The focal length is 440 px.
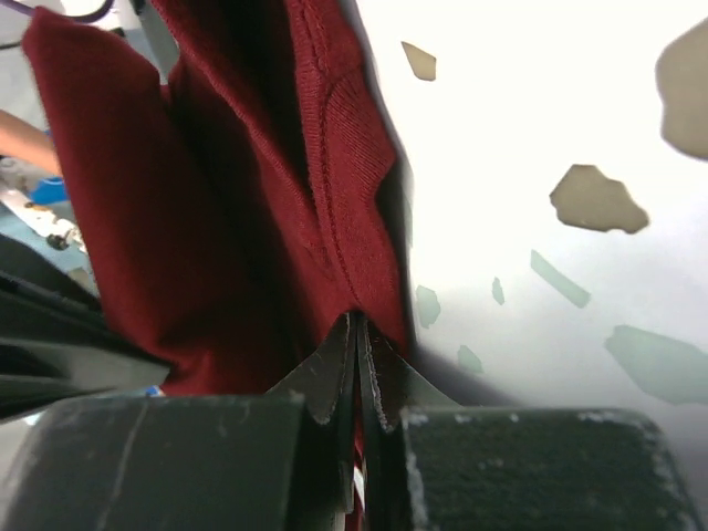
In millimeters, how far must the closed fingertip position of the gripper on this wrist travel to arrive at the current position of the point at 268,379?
53

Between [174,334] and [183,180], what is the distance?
0.184 feet

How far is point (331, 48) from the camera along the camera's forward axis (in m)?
0.08

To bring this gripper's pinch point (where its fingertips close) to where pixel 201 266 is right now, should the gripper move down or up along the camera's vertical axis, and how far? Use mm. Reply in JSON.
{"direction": "up", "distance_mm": 20}

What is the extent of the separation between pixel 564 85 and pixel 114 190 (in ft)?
0.45

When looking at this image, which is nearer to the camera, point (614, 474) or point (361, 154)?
point (614, 474)

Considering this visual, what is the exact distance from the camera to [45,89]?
128 mm

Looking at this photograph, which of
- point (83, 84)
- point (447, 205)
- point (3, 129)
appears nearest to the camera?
point (447, 205)

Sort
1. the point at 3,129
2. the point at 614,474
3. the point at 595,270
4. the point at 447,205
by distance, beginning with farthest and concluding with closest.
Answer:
the point at 3,129
the point at 447,205
the point at 595,270
the point at 614,474

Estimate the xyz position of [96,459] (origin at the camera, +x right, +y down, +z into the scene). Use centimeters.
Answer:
(-1.9, 1.4, 3.1)

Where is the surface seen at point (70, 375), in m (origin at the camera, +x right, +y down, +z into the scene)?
(-0.106, 0.037, 0.156)

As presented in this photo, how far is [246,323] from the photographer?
17.5 centimetres

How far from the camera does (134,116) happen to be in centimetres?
14.6

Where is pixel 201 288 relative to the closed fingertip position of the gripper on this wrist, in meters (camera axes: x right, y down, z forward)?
(-0.058, -0.012, 0.011)

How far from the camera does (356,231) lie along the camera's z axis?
0.341 feet

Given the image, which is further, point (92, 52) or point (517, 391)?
point (92, 52)

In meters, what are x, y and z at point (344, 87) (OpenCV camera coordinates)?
(-0.004, -0.036, 0.086)

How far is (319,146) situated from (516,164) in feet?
0.16

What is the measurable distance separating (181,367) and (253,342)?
0.03 metres

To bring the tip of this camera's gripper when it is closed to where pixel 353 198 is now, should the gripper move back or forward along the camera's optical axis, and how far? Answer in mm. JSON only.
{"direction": "back", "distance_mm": 51}

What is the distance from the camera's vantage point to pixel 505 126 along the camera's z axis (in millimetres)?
60

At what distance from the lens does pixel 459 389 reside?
4.27 inches

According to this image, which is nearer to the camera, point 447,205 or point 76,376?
point 447,205

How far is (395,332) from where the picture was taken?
117 mm

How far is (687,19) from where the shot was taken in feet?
0.12
